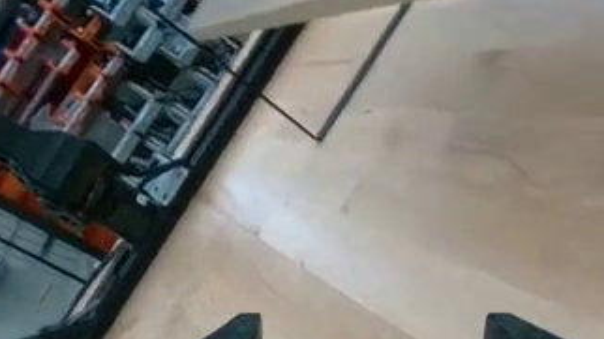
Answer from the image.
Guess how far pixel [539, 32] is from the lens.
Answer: around 38.8 centimeters
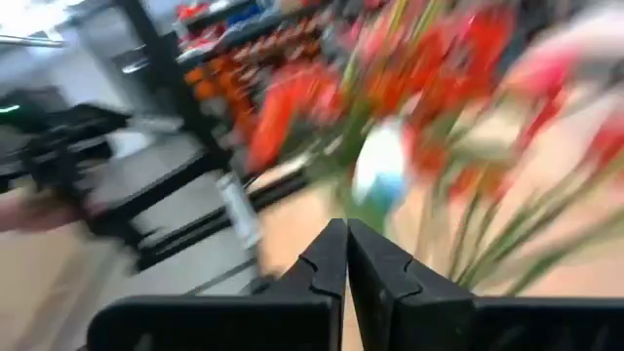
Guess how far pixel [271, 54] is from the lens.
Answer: around 214.3 centimeters
